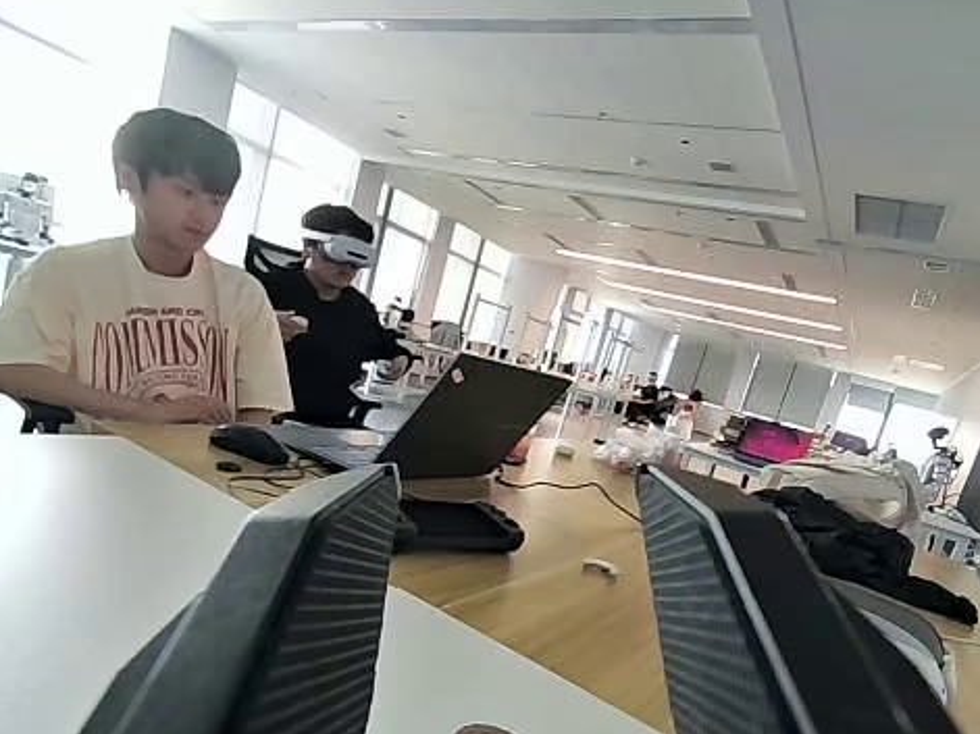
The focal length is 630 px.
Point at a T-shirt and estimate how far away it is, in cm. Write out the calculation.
Position in the image: (140, 333)
Opposite edges: (134, 395), (157, 275)
Size in the image = sqrt((157 - 134)^2 + (395 - 275)^2) = 122 px
Real size: about 20.1 cm
Depth = focal length * real size / size in the image = 630 * 20.1 / 122 = 103.8 cm
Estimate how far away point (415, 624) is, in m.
0.498
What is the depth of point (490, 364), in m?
0.811
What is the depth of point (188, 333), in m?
1.057
